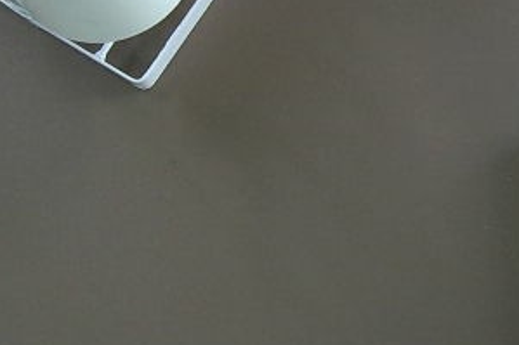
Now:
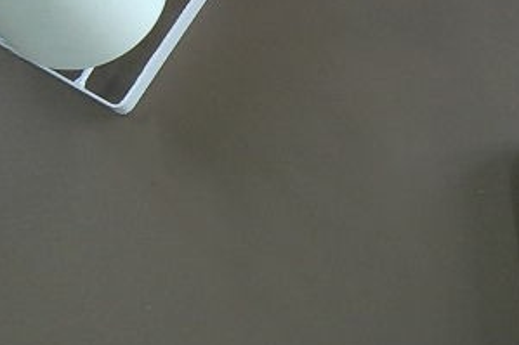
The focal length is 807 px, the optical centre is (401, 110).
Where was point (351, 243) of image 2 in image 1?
[375, 229]
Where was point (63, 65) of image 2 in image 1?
[84, 37]
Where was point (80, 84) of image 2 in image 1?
[100, 56]
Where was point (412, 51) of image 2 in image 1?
[442, 33]
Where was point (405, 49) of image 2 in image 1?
[434, 31]
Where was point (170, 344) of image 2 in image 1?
[189, 326]
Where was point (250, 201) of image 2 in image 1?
[273, 183]
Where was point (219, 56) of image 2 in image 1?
[243, 32]
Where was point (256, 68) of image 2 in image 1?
[281, 46]
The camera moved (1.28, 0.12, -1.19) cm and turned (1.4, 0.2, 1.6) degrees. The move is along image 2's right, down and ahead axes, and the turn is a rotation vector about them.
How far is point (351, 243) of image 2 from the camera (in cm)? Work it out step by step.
In image 1: (375, 229)
Lens distortion: small
With the camera's turn undone = (375, 229) rotated by (-1.4, -0.2, -1.6) degrees = (376, 250)
Parallax in x = 376 - 351 = 25 px
Pixels from centre = 376 - 401 = -25 px
Depth = (focal length × move right - pixels from centre × move ahead) / parallax = (807 × 1.28 - (-25) × (-1.19)) / 25 = (1032.96 - 29.75) / 25 = 1003.21 / 25 = 40.1 cm
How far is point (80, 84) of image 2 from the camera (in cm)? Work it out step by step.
In image 1: (100, 56)
Lens distortion: small
With the camera's turn undone = (100, 56) rotated by (-1.4, -0.2, -1.6) degrees = (96, 84)
Parallax in x = 96 - 80 = 16 px
Pixels from centre = 96 - 401 = -305 px
Depth = (focal length × move right - pixels from centre × move ahead) / parallax = (807 × 1.28 - (-305) × (-1.19)) / 16 = (1032.96 - 362.95) / 16 = 670.01 / 16 = 41.9 cm
